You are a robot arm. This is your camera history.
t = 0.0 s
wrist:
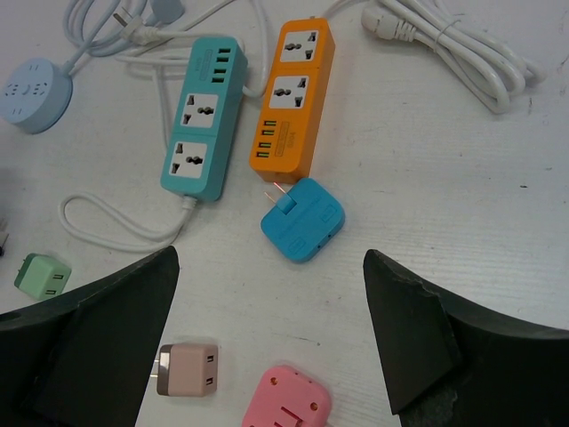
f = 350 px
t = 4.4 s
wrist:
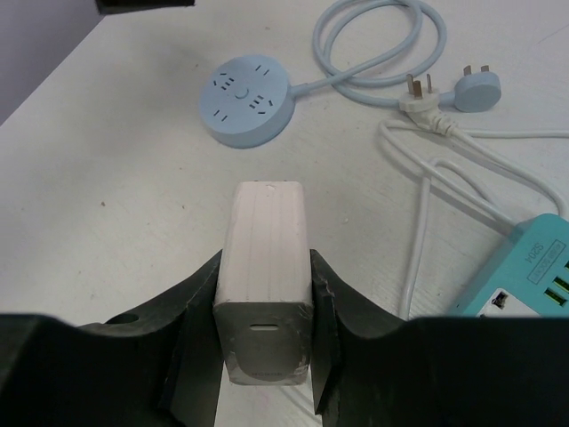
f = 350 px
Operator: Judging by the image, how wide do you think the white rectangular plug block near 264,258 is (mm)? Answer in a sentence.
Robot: A grasp on the white rectangular plug block near 264,258 requires a jaw opening of about 28mm.
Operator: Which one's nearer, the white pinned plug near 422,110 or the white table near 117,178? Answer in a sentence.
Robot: Between the white pinned plug near 422,110 and the white table near 117,178, the lens is nearest to the white pinned plug.
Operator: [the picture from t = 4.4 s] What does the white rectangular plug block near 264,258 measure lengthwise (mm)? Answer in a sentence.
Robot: The physical length of the white rectangular plug block near 264,258 comes to roughly 74mm.
